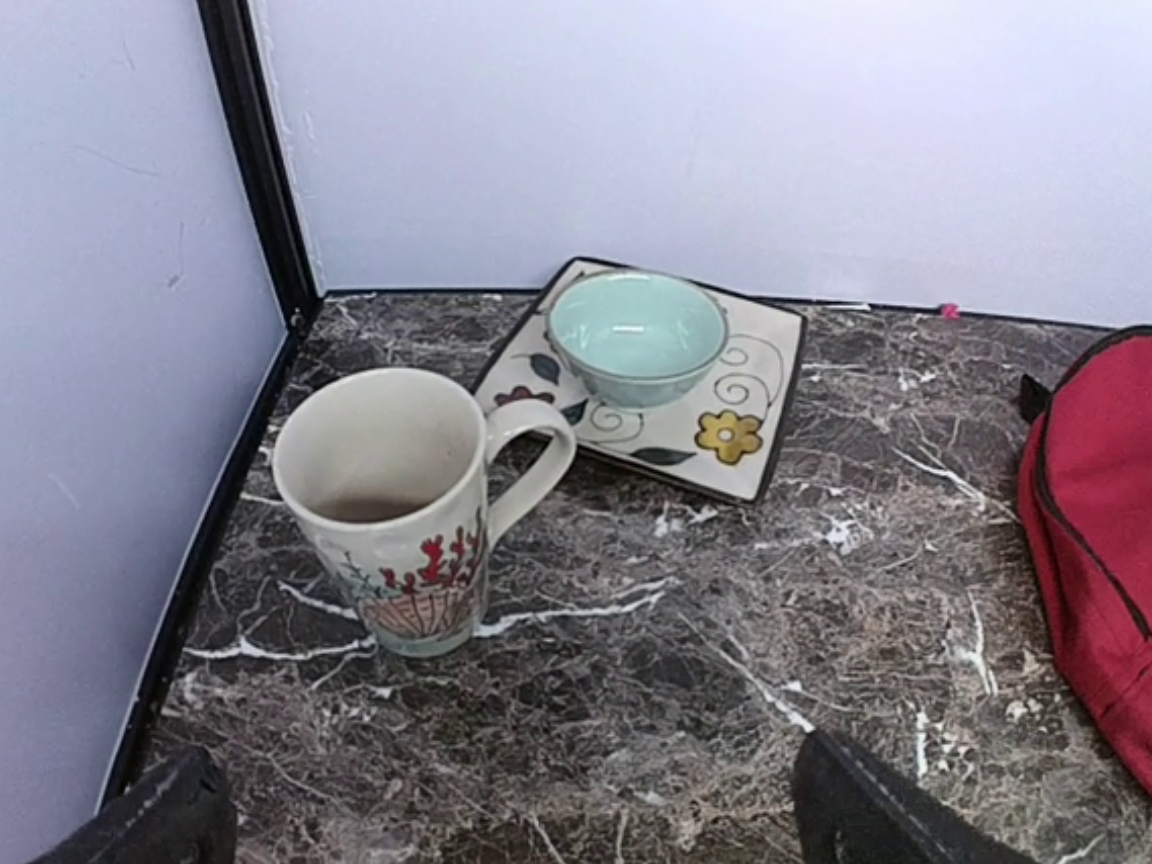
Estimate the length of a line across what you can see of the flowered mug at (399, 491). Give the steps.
Real span ≈ 10.7 cm
Endpoints: (342, 590), (461, 387)
Apparent span = √((461 - 342)² + (590 - 387)²) = 235 px
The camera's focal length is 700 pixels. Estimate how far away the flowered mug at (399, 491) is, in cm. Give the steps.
Distance = focal length · real span / apparent span = 700 · 10.7 / 235 = 31.9 cm
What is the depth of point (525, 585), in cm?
39.4
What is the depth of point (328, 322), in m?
0.585
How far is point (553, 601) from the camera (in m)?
0.385
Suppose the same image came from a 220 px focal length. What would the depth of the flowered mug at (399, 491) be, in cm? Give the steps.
Distance = focal length · real span / apparent span = 220 · 10.7 / 235 = 10.0 cm
